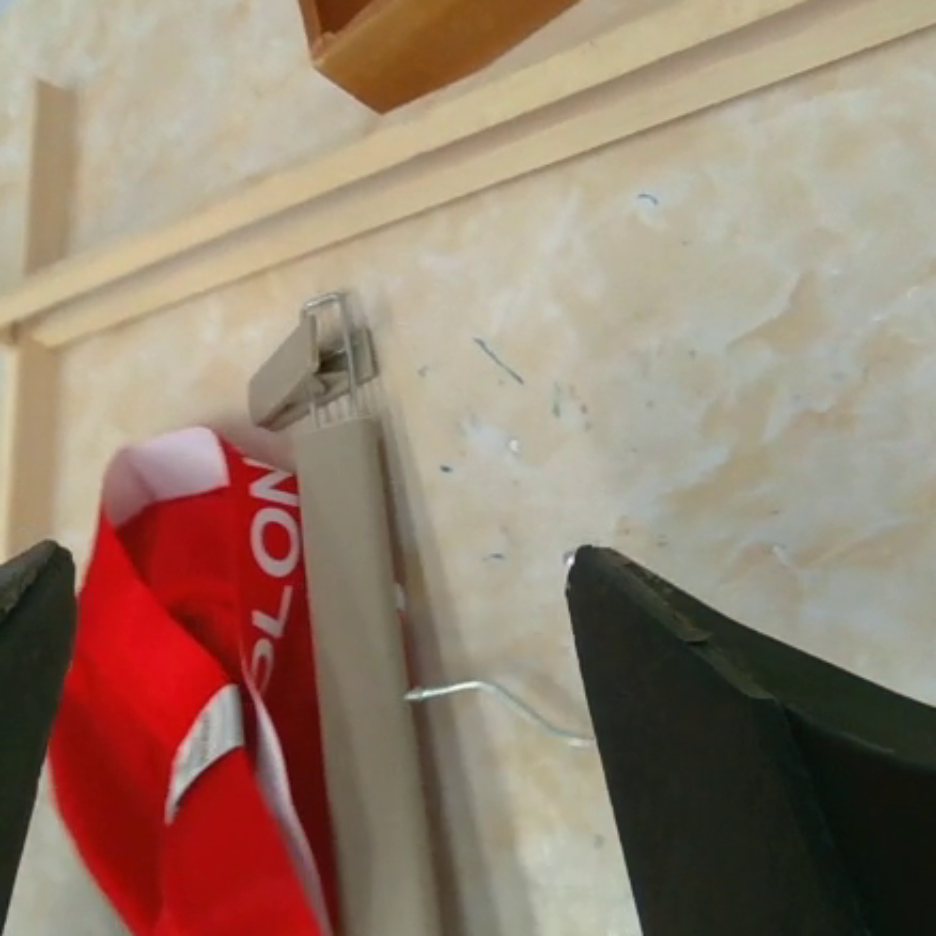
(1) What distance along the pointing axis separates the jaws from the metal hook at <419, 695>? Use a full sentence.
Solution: The axial distance from the jaws to the metal hook at <419, 695> is 4.3 centimetres.
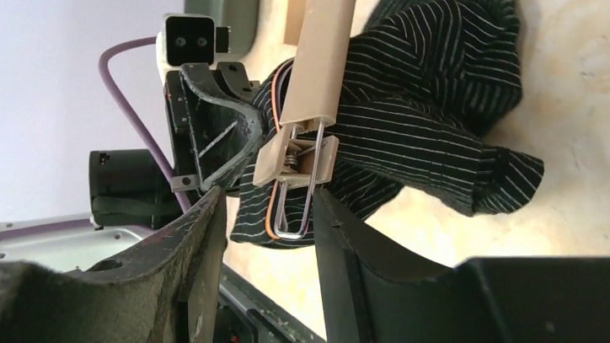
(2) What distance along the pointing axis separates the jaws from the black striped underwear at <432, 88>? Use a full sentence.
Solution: The axial distance from the jaws to the black striped underwear at <432, 88> is 8.3 centimetres.
